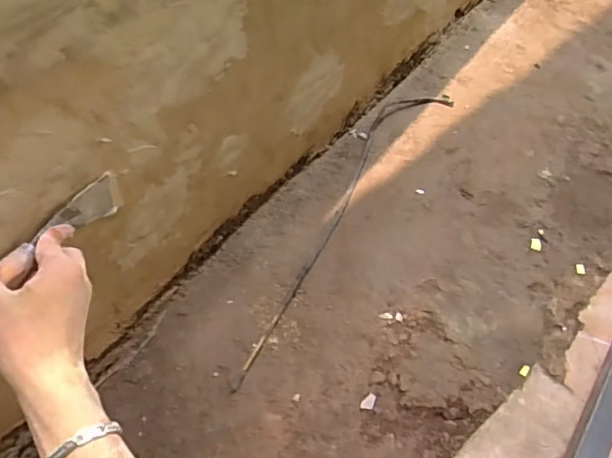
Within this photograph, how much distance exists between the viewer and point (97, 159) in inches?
18.97

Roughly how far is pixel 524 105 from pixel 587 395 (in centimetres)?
56.4

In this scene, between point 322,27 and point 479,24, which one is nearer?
point 322,27

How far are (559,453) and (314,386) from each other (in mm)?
302

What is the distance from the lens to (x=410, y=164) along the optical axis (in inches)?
35.24

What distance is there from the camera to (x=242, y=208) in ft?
2.53

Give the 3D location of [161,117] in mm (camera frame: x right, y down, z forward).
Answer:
(-143, -110, 523)

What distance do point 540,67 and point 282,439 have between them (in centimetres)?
88.5

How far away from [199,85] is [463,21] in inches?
31.79

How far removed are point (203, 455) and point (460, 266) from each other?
0.43 meters

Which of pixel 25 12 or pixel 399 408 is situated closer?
pixel 25 12

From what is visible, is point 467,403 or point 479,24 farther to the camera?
point 479,24

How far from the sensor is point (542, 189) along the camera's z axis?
2.830 feet

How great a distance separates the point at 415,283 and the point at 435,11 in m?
0.54

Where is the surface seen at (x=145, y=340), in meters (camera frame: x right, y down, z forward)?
(-0.210, 0.146, 0.695)

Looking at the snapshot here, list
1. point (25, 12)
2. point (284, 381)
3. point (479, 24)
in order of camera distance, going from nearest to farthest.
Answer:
point (25, 12), point (284, 381), point (479, 24)

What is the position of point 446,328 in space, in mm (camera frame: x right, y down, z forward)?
(191, 136, 701)

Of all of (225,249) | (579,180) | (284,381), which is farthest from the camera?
(579,180)

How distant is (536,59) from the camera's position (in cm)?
106.2

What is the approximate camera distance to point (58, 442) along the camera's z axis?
1.147 ft

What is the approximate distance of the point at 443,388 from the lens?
0.66 m

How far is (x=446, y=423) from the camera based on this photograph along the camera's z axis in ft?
2.09

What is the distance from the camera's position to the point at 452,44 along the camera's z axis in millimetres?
1085
